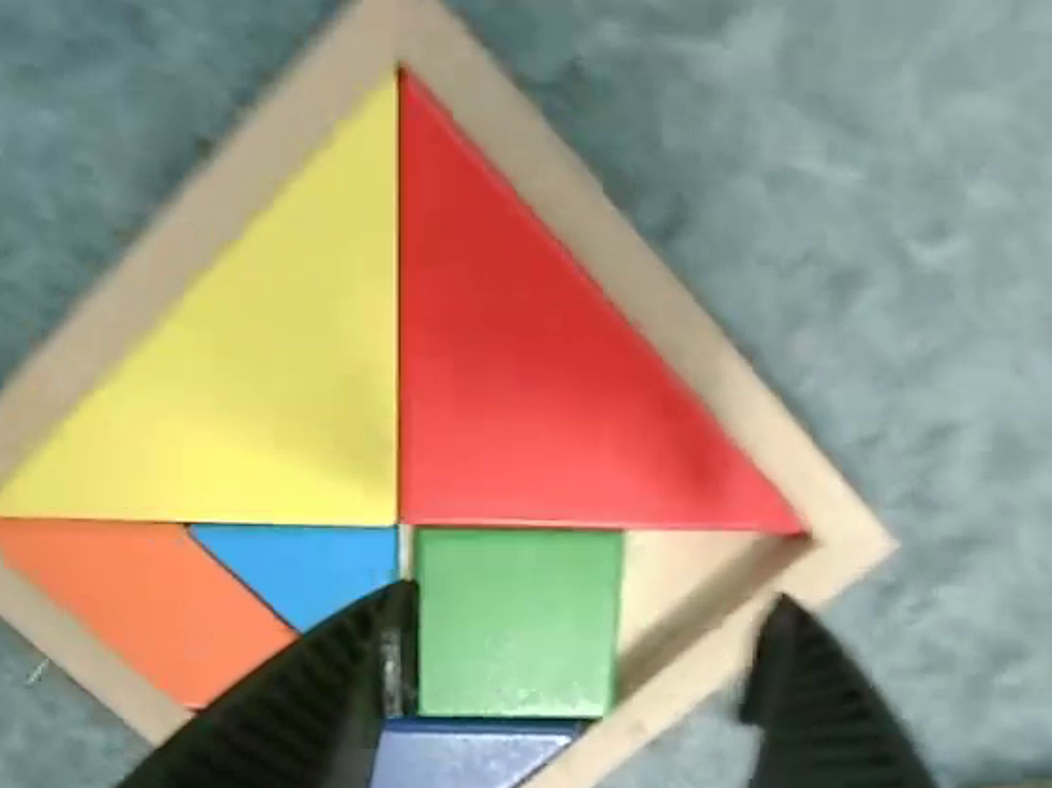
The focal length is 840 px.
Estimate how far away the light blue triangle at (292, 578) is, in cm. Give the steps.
True size ≈ 1.8 cm
Edges: (292, 626), (294, 526)
Size in the image = sqrt((294 - 292)^2 + (626 - 526)^2) = 100 px
Depth = focal length * true size / size in the image = 840 * 1.8 / 100 = 15.1 cm
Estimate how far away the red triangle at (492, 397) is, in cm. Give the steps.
True size ≈ 4.4 cm
Edges: (400, 479), (607, 298)
Size in the image = sqrt((607 - 400)^2 + (479 - 298)^2) = 275 px
Depth = focal length * true size / size in the image = 840 * 4.4 / 275 = 13.4 cm
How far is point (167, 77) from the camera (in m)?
0.130
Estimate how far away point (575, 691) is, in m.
0.147
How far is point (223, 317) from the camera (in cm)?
13.1
